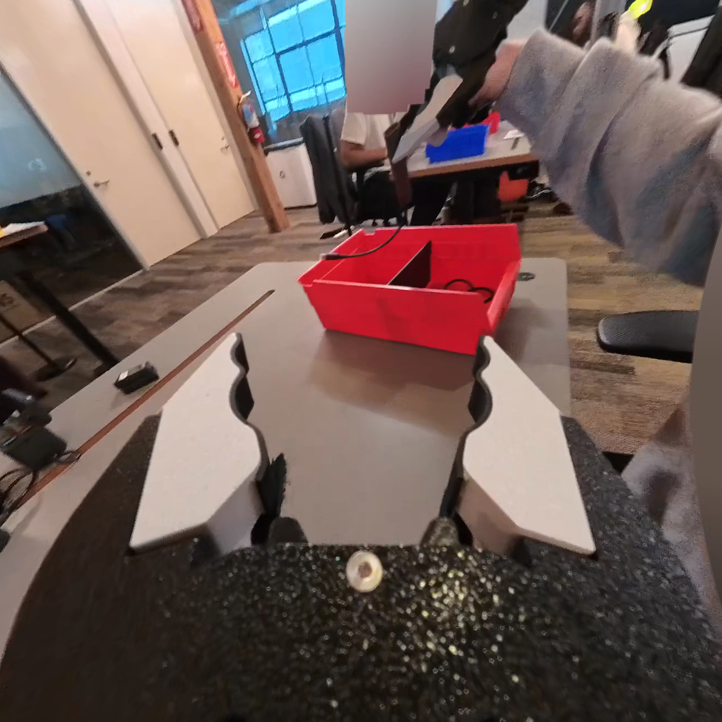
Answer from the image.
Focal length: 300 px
Q: How far away does point (337, 67) sit from the point where this was shot, in centimeters? Digits only.
A: 406.4
Q: How far is point (242, 441) from me, looking through this camera, in centimeters? Digits only.
A: 7.7
Q: Who's closer to the camera, point (420, 477) or point (418, 293)?
A: point (420, 477)
Q: Estimate the extra distance from the camera to point (163, 52) compared with point (408, 329). Measure in centimeters. Digits only.
A: 306.9
Q: Tell me the distance from the viewpoint to point (564, 554). Measure in centimeters. Digits only.
A: 5.6
Q: I need the actual distance from point (418, 293) to point (420, 477), not the on-screen one. Measure in centimeters. Digits only.
A: 21.3
